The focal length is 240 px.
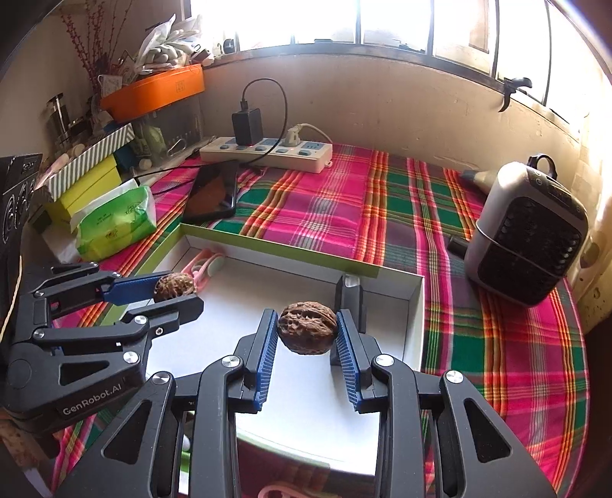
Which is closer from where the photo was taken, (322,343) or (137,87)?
(322,343)

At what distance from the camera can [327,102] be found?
0.411 metres

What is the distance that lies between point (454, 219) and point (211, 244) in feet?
1.007

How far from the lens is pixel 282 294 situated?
203mm

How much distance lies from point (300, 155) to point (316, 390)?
1.048 feet

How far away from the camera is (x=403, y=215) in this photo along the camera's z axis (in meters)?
0.279

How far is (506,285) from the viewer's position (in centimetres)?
16.4

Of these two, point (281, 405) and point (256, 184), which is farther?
point (256, 184)

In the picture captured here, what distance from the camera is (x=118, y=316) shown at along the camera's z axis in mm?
157

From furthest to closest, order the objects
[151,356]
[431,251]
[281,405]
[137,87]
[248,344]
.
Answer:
[137,87]
[431,251]
[151,356]
[281,405]
[248,344]

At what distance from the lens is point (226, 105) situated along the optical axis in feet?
1.542

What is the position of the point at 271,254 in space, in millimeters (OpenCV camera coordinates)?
(-29, -3, 207)

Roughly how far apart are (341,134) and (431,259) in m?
0.351

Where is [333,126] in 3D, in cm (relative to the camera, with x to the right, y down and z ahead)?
(6.2, -27.7, 44.3)

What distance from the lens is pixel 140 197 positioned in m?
0.252

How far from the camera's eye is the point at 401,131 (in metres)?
0.401

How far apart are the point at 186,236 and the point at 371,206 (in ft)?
0.745

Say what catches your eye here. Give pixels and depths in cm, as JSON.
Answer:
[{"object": "pink clip", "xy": [206, 266], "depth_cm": 20.7}, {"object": "box", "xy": [415, 306], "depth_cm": 16.8}]
